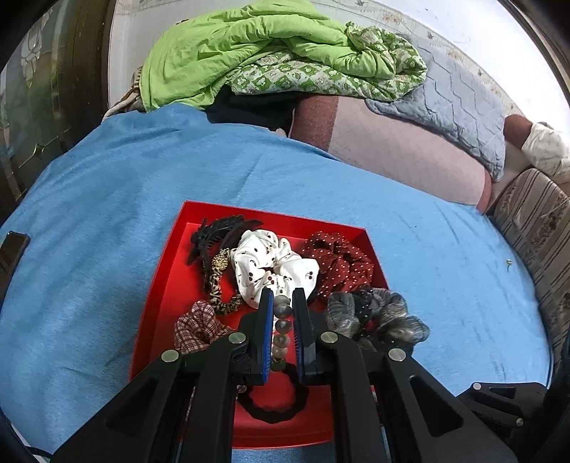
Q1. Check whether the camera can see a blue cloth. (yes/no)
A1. Yes

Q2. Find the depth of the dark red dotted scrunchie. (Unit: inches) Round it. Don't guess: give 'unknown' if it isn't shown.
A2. I'd say 9 in.

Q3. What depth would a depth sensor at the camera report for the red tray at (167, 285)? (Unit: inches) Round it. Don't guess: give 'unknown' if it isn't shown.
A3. About 7 in.

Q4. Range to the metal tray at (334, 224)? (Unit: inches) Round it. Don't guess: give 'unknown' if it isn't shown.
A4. unknown

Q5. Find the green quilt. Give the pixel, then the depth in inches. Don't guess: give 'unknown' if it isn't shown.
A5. (249, 50), 17 in

